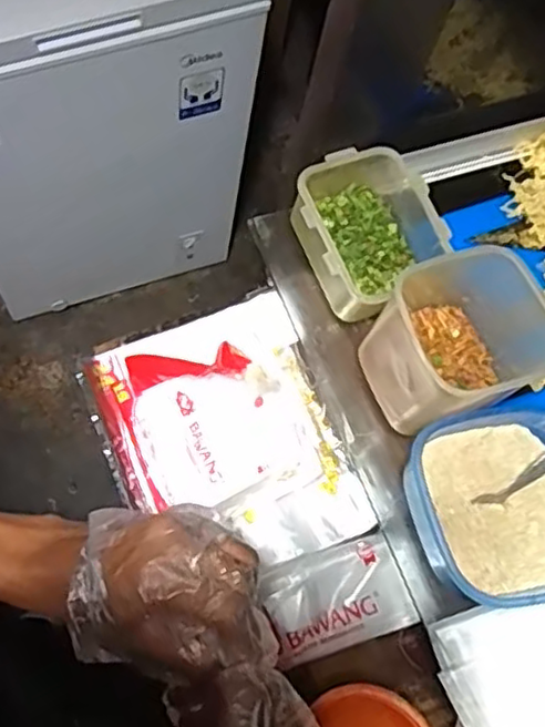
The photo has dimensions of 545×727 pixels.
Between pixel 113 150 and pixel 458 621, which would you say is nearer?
pixel 458 621

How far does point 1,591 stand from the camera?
16.22 inches

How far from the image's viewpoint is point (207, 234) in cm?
154.6

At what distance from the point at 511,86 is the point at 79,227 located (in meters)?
0.916

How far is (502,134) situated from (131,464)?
44.6 cm

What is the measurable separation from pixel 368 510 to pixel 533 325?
213mm

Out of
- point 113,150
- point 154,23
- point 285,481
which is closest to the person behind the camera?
point 285,481

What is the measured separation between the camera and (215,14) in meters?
0.978

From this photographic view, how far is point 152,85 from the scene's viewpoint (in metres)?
1.057

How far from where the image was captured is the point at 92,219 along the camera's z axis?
4.452 feet

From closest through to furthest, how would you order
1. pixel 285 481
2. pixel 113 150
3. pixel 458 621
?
1. pixel 458 621
2. pixel 285 481
3. pixel 113 150

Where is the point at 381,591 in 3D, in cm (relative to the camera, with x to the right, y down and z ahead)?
(8.3, 18.8, 63.0)

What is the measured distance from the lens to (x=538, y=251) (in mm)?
636

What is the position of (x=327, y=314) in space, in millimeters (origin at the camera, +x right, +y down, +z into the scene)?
(40, -44, 601)

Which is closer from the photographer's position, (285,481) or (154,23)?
(285,481)

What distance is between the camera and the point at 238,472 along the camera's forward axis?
0.646 metres

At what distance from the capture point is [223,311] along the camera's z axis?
71.7 centimetres

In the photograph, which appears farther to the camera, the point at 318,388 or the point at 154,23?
the point at 154,23

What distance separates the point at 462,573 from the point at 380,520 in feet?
0.478

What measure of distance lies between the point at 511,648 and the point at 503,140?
41.5cm

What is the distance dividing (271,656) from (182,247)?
49.02 inches

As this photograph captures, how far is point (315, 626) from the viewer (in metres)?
0.613

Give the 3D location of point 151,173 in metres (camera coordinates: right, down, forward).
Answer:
(-0.235, -0.362, 1.282)
